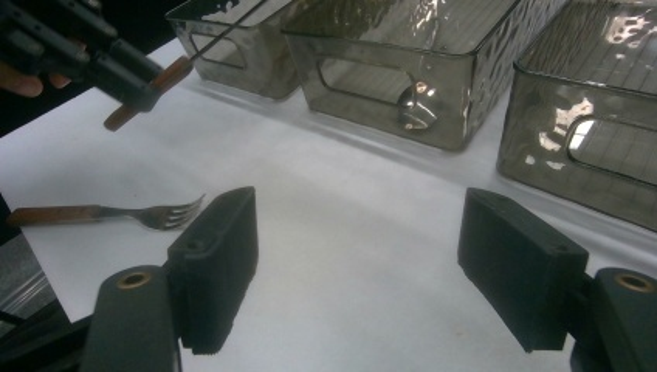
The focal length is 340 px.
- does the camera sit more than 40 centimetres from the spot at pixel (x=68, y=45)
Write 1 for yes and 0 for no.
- 0
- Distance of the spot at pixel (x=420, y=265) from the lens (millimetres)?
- 191 millimetres or so.
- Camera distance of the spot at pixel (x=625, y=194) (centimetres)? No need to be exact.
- The spot at pixel (x=625, y=194) sits about 17 centimetres away.
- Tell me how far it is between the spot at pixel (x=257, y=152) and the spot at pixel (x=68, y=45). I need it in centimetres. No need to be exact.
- ~14 centimetres
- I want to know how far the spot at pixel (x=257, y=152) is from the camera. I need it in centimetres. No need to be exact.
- I'd say 29 centimetres.
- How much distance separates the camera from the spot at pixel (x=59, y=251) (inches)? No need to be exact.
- Looks like 10 inches.
